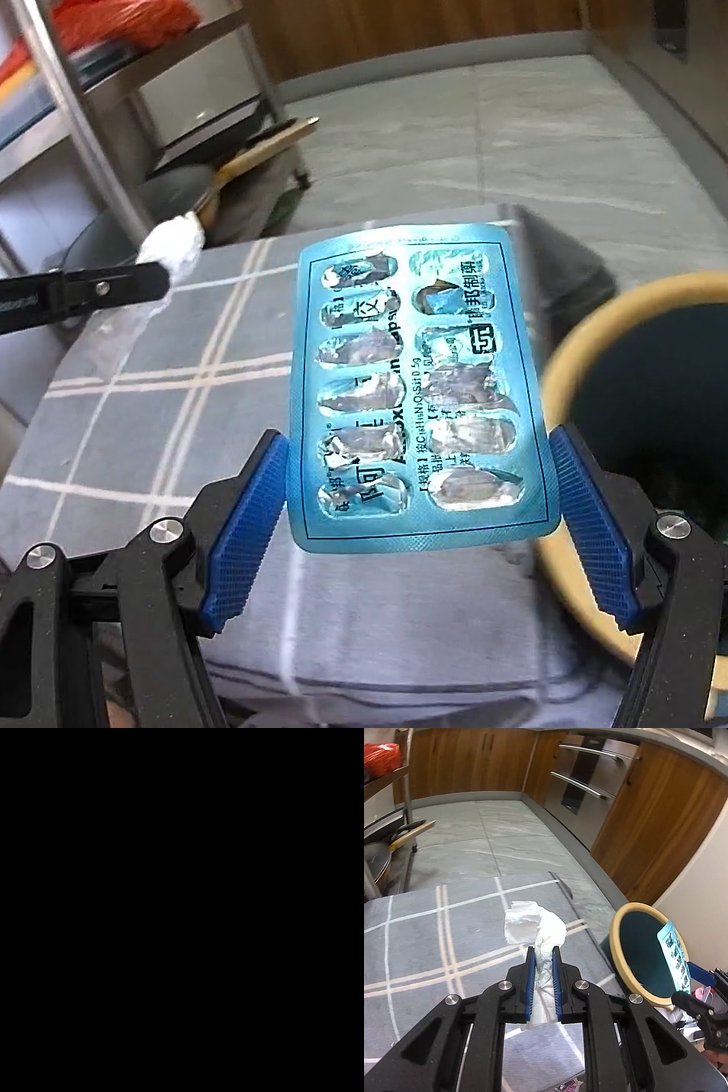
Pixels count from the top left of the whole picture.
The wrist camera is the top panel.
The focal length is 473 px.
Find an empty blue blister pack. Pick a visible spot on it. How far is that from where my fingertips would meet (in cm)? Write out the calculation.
Where the fingertips would meet: pixel (426, 449), depth: about 12.9 cm
Empty blue blister pack: pixel (422, 379), depth: about 12.0 cm
Ahead = object depth - fingertip depth = 12.0 - 12.9 = -0.9 cm
Right of the fingertips: about -0.1 cm
Down from the fingertips: about -2.1 cm
Total distance = sqrt(ahead^2 + right^2 + down^2) = sqrt((-0.9)^2 + (-0.1)^2 + (-2.1)^2) = 2.3 cm
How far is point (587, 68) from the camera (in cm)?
131.5
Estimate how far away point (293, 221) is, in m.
0.98
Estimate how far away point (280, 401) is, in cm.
33.2
